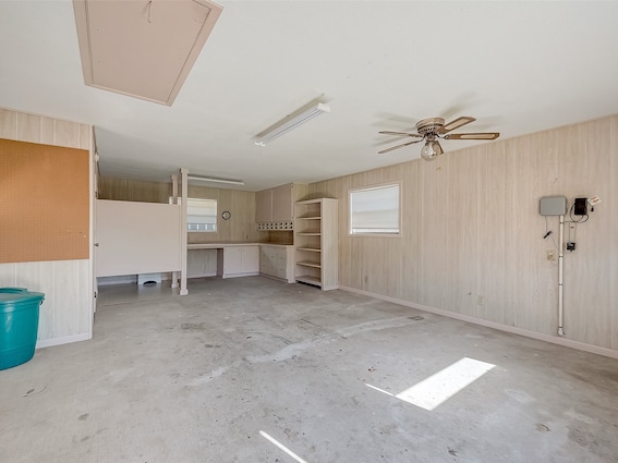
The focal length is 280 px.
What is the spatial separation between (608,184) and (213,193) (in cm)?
801

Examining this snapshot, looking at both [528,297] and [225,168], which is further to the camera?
[225,168]

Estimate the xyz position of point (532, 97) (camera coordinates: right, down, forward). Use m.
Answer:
(2.07, -1.24, 2.62)

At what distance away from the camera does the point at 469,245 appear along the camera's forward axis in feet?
13.8

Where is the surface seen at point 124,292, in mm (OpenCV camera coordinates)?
(-3856, 1274, 5783)

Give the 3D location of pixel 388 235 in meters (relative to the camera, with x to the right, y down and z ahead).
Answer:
(1.52, 0.08, 5.39)

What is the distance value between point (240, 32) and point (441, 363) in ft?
10.8

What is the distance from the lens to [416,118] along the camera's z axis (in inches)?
121

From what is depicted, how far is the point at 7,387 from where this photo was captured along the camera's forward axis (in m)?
2.26

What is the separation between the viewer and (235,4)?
1531mm

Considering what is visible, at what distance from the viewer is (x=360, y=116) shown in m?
3.05

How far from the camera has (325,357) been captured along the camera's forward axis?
9.48 ft

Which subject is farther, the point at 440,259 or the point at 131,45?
the point at 440,259

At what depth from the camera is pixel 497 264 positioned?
3901 mm

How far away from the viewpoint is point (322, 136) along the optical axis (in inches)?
147

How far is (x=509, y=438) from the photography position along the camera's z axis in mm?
1806

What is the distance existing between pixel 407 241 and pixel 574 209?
7.44 feet

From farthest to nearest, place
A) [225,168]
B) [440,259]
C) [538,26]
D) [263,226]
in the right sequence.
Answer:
[263,226] > [225,168] > [440,259] > [538,26]

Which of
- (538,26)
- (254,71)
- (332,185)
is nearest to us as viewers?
(538,26)

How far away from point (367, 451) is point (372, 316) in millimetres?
2736

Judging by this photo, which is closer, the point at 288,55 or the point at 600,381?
the point at 288,55

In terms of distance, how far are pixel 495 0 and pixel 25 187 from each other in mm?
4366

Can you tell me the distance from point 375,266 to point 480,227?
2.07 metres
